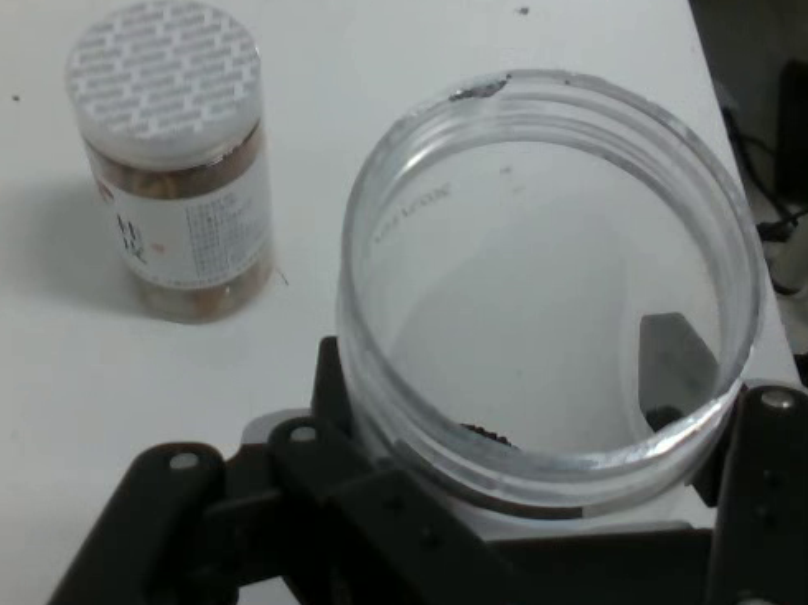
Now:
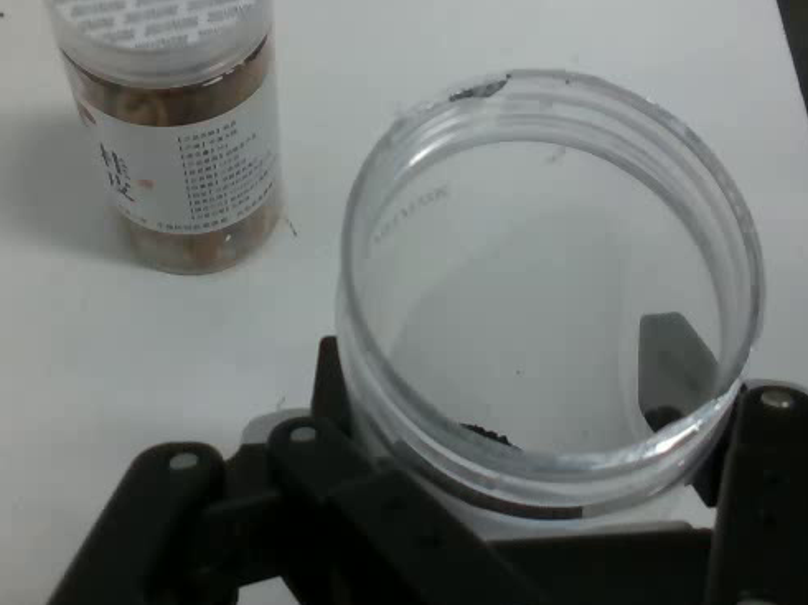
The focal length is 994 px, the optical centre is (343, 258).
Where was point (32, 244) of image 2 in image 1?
[55, 303]
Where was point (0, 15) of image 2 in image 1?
[16, 99]
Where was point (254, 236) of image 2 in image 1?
[251, 288]
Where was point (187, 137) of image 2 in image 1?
[193, 208]
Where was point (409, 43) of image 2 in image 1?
[381, 110]
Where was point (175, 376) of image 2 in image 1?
[187, 414]
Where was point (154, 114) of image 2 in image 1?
[165, 190]
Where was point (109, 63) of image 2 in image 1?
[128, 151]
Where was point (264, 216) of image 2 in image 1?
[259, 270]
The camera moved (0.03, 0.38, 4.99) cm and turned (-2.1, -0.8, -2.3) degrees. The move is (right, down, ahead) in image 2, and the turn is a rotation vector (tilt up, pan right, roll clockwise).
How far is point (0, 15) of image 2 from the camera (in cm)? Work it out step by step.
In image 1: (16, 99)
Lens distortion: small
Corrected for the turn = (16, 99) rotated by (2.1, 0.8, 2.3) degrees = (37, 49)
Disparity in x = 37 - 0 = 37 px
Pixels from centre = 37 - 343 = -306 px
Depth = (focal length × move right - pixels from centre × move ahead) / disparity = (994 × 0.03 - (-306) × 4.99) / 37 = (29.82 - (-1526.94)) / 37 = 1556.76 / 37 = 42.1 cm
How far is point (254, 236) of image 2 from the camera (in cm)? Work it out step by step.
In image 1: (251, 288)
Lens distortion: small
Corrected for the turn = (251, 288) rotated by (2.1, 0.8, 2.3) degrees = (265, 248)
Disparity in y = 248 - 236 = 12 px
Pixels from centre = 248 - 258 = -10 px
Depth = (focal length × move down - pixels from centre × move ahead) / disparity = (994 × 0.38 - (-10) × 4.99) / 12 = (377.72 - (-49.9)) / 12 = 427.62 / 12 = 35.6 cm
